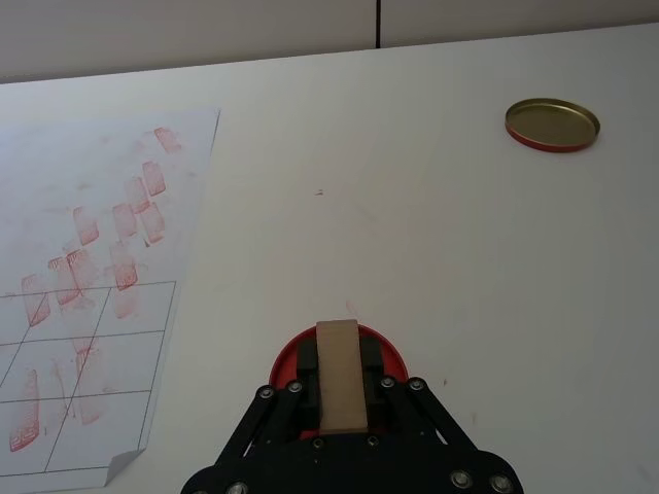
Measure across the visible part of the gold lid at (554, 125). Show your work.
Physical size ≈ 6.7 cm
Edges: (505, 113), (597, 136)
Apparent size = √((597 − 505)² + (136 − 113)²) = 95 px
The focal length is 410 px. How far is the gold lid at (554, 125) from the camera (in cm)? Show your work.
Distance = focal length × physical size / apparent size = 410 × 6.7 / 95 = 28.9 cm
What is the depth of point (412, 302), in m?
0.23
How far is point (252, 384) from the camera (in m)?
0.20
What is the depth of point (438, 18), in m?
0.39
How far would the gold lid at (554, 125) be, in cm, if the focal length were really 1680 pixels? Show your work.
Distance = focal length × physical size / apparent size = 1680 × 6.7 / 95 = 118.5 cm
